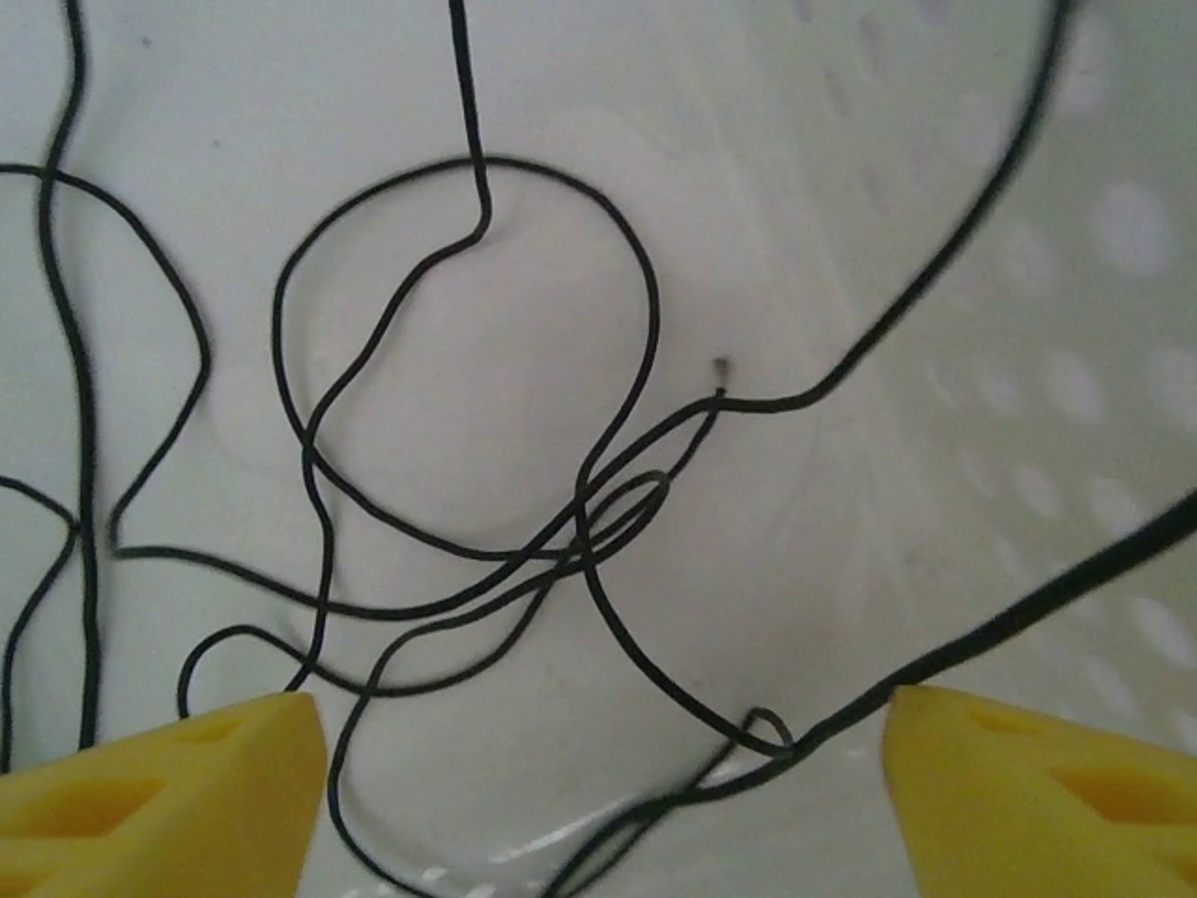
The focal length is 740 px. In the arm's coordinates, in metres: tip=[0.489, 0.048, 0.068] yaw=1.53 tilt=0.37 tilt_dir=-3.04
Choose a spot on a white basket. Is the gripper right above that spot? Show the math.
White basket: pixel (1048, 279)
Spot straight below the gripper: (614, 614)
Offset right in the picture ~ 0.078 m
Offset up in the picture ~ 0.061 m
Picture right, in the arm's axes = (cos(yaw), sin(yaw)) = (cos(1.53), sin(1.53)) = (0.041, 0.999)
Picture up, in the arm's axes = (-sin(yaw), cos(yaw)) = (-0.999, 0.041)
Move = offset right * picture right + offset up * picture up = 0.078 * (0.041, 0.999) + 0.061 * (-0.999, 0.041) = (-0.058, 0.080) m
New position = tip + move = (0.489, 0.048) + (-0.058, 0.080) = (0.431, 0.128) m
Distance to move = sqrt((-0.058)**2 + 0.080**2) = 0.099 m
Lined up (within 0.02 m)? 0.099 >= 0.02, so no
